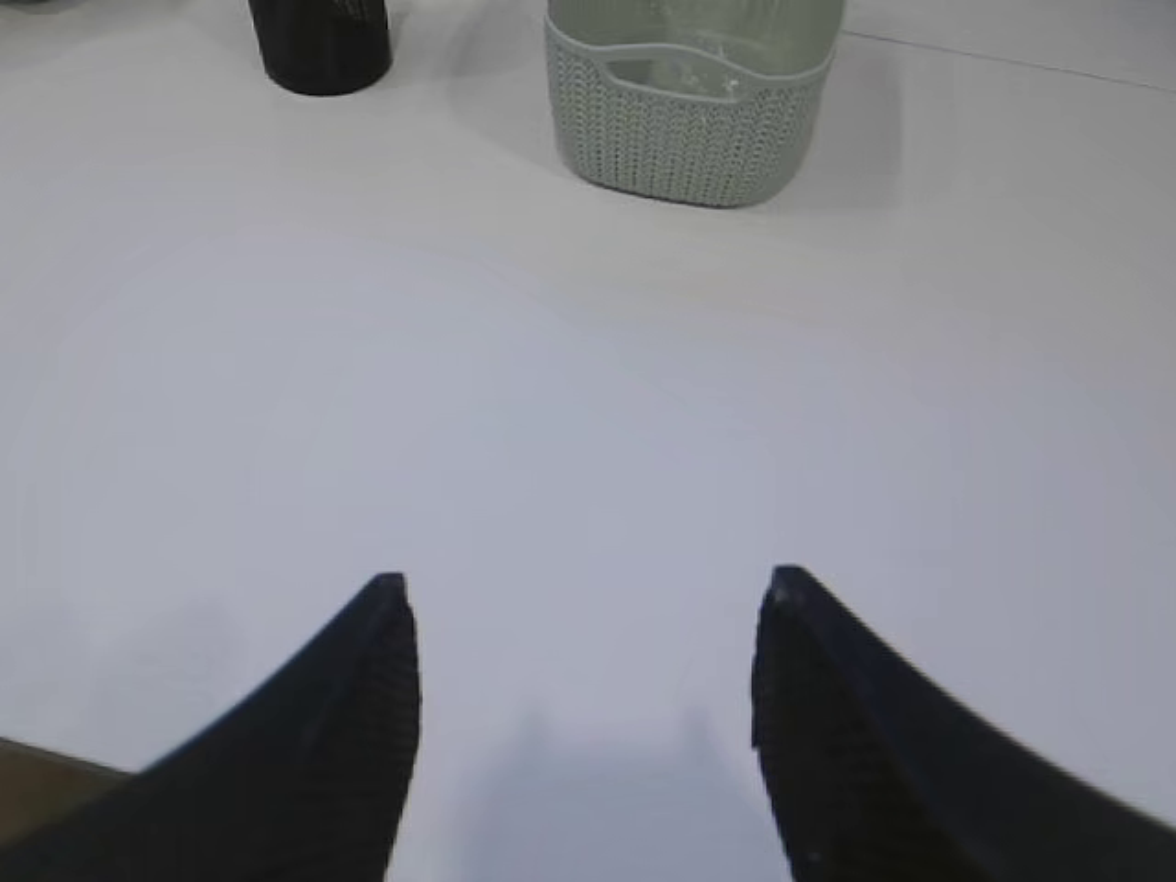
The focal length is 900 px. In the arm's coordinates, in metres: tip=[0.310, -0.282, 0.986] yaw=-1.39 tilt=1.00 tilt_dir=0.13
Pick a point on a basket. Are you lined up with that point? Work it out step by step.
Basket: pixel (684, 100)
Where the gripper would land, going straight down: (521, 832)
Error right in the picture ≈ 0.073 m
Error up in the picture ≈ 0.326 m
Picture right, in the arm's axes = (cos(yaw), sin(yaw)) = (cos(-1.39), sin(-1.39)) = (0.180, -0.984)
Picture up, in the arm's axes = (-sin(yaw), cos(yaw)) = (0.984, 0.180)
Move = error right * picture right + error up * picture up = 0.073 * (0.180, -0.984) + 0.326 * (0.984, 0.180) = (0.334, -0.013) m
New position = tip + move = (0.310, -0.282) + (0.334, -0.013) = (0.644, -0.295) m
Length of the move = sqrt(0.334^2 + (-0.013)^2) = 0.334 m
Lined up (within 0.02 m)? 0.334 >= 0.02, so no
